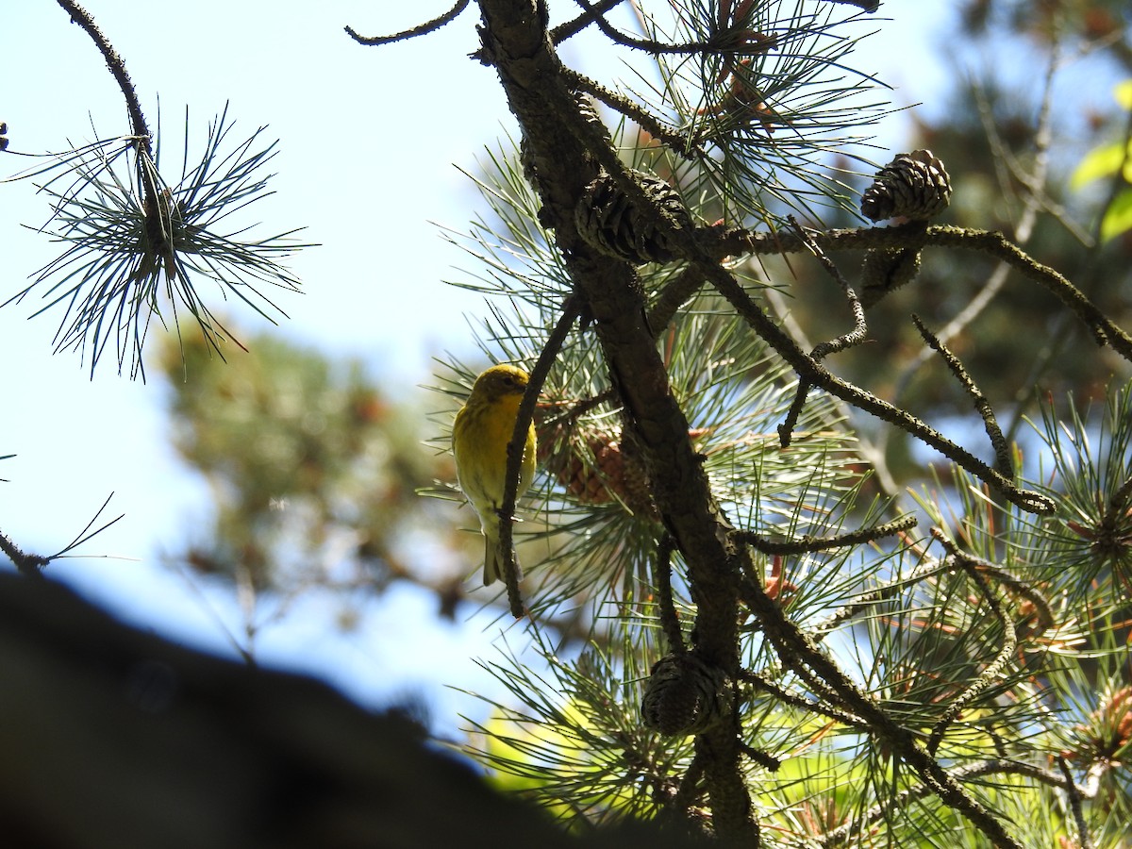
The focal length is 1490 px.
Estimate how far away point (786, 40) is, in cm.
56.8
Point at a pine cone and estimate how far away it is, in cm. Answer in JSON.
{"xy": [596, 469], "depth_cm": 69.5}
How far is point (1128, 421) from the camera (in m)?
0.64
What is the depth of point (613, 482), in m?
0.71
